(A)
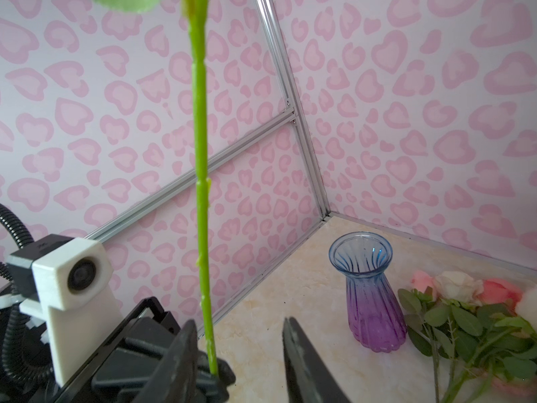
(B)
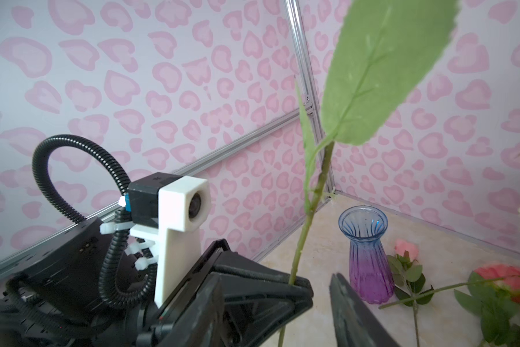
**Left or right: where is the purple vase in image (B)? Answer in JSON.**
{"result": "right"}

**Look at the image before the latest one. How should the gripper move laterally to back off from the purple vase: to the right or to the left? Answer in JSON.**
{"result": "left"}

